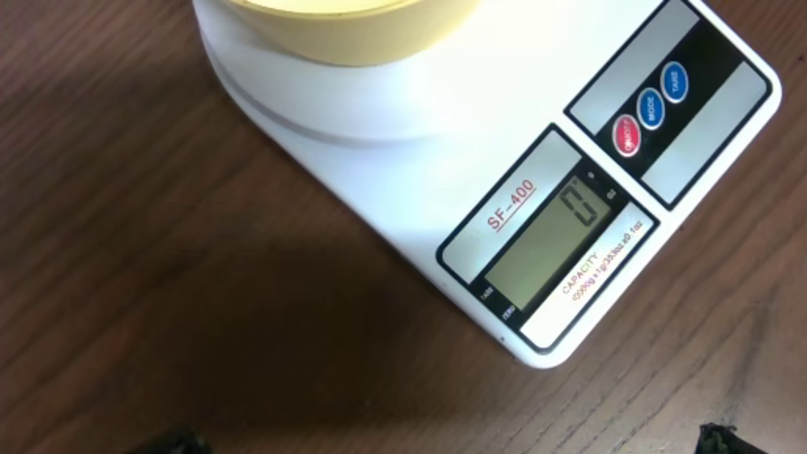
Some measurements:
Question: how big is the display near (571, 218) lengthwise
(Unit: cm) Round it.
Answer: 5 centimeters.

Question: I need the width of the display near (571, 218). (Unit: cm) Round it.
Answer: 2 centimeters.

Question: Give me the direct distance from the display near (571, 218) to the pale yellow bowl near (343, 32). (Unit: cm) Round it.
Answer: 10 centimeters.

